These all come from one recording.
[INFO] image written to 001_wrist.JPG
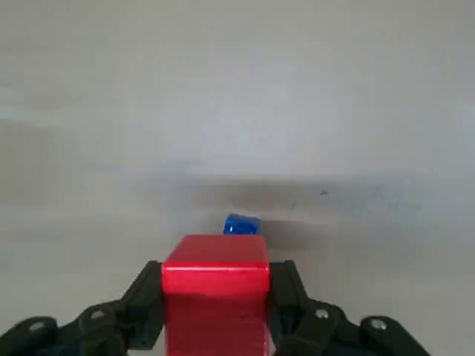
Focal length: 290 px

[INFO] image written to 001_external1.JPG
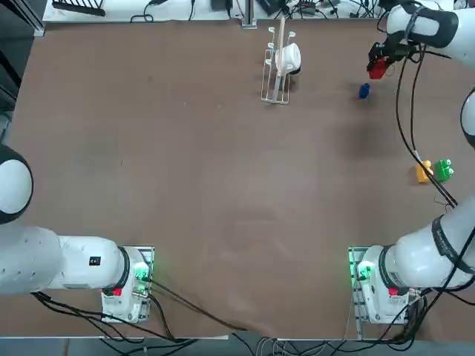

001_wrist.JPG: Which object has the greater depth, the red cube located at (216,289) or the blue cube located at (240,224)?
blue cube

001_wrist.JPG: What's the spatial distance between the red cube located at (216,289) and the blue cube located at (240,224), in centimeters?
14.6

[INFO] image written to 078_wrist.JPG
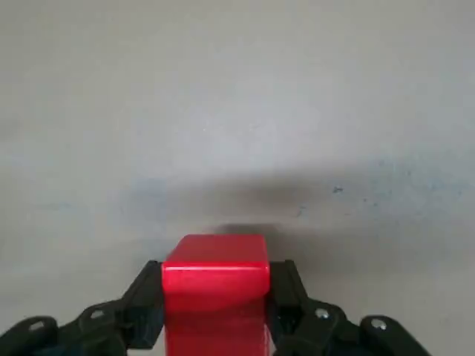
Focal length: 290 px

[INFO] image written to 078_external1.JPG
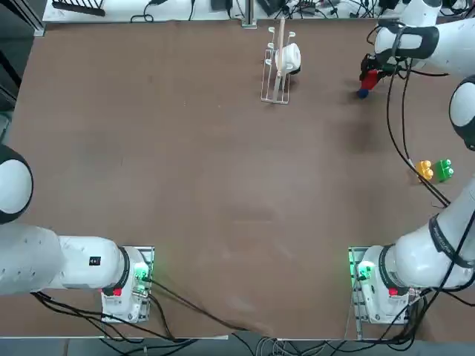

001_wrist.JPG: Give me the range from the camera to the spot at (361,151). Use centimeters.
28.9

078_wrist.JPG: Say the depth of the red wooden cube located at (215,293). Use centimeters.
12.4

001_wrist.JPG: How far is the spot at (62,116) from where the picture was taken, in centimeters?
30.5

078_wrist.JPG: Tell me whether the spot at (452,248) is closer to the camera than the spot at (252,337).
No

